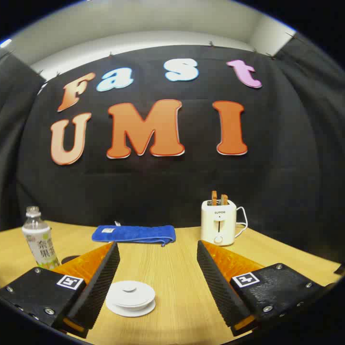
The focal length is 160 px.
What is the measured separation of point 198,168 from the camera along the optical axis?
728mm

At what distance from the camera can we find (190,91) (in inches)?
28.24

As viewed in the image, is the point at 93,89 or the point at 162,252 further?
the point at 93,89

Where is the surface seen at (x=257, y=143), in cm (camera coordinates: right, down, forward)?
(45.8, -17.2, 71.8)

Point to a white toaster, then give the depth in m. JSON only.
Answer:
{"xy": [218, 223], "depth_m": 0.477}

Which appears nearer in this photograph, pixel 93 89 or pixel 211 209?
pixel 211 209

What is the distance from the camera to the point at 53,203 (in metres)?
0.665

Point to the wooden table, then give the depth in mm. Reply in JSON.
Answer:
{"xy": [173, 273], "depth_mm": 302}

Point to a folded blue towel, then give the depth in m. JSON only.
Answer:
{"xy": [134, 234], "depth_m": 0.529}

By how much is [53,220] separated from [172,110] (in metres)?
0.958

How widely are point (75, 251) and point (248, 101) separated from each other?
1.102 metres

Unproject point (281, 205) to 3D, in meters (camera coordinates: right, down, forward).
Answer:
(0.592, 0.192, 0.654)

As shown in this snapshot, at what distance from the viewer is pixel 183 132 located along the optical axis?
2.369 feet

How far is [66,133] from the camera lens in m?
0.678

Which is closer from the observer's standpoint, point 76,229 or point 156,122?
point 76,229

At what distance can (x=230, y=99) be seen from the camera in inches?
28.22

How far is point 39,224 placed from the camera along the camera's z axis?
16.4 cm

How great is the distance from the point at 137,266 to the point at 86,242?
0.802 feet

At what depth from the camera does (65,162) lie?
0.682m

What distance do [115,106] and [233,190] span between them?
2.550 ft
